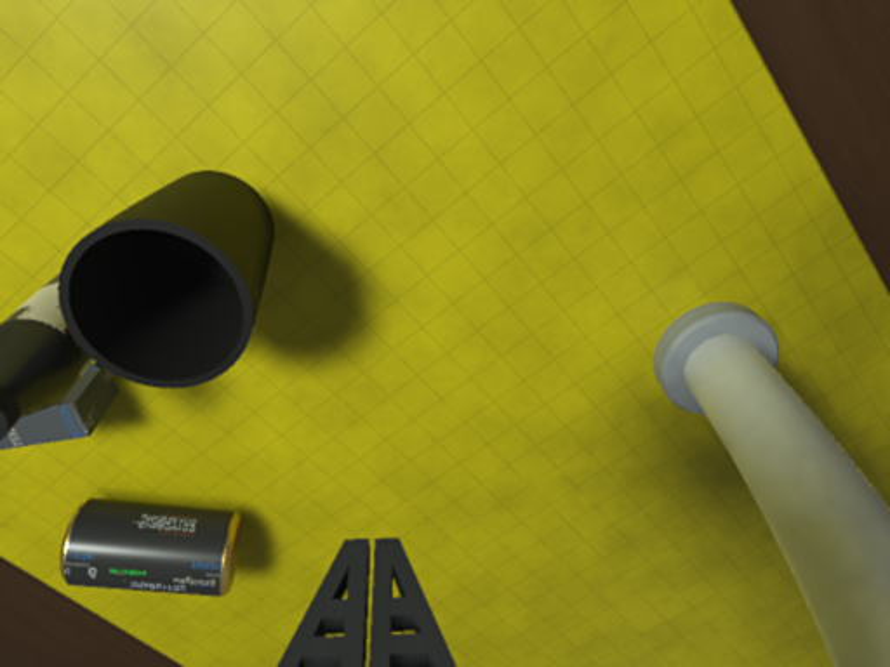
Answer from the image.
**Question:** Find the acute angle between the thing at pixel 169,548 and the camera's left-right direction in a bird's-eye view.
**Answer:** 10 deg

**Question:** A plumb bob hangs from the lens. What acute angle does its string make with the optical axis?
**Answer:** 28 deg

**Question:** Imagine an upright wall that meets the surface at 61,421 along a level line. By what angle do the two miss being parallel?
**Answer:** 90 deg

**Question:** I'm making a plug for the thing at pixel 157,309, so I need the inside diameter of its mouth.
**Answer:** 8.5 centimeters

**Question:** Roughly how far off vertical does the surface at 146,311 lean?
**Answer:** 4 deg

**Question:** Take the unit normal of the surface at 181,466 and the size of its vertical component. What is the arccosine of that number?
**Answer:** 0 deg

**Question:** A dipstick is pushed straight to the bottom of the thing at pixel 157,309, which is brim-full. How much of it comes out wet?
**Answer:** 11.8 centimeters

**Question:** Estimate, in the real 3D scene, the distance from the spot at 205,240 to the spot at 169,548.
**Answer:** 29.1 centimeters

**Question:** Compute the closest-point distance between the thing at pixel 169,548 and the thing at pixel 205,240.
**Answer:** 17.0 centimeters

